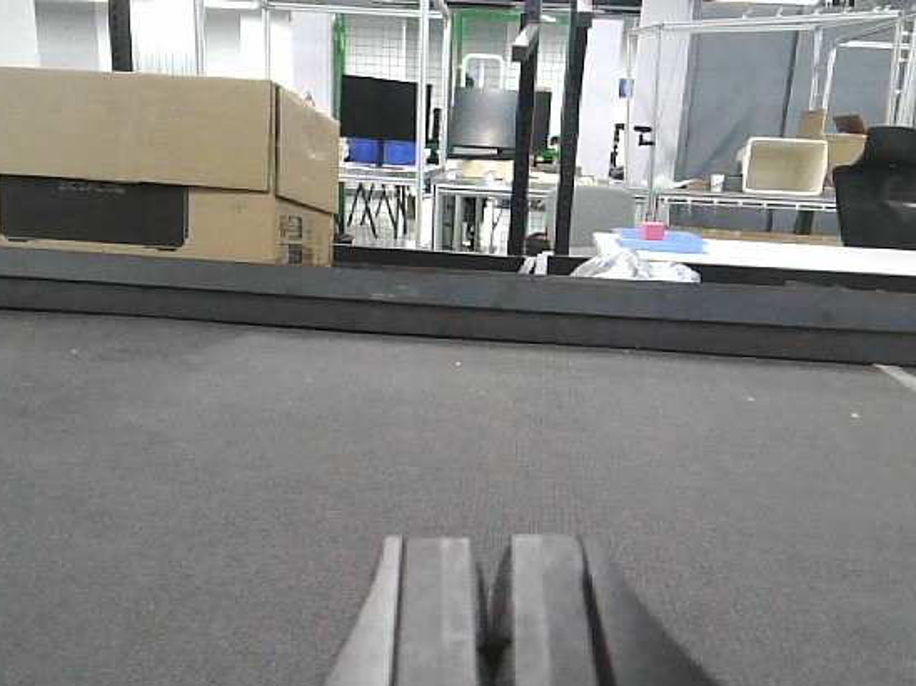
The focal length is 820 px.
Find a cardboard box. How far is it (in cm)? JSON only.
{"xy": [112, 162], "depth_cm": 98.2}
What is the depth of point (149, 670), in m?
0.367
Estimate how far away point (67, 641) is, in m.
0.385
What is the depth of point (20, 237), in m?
1.011
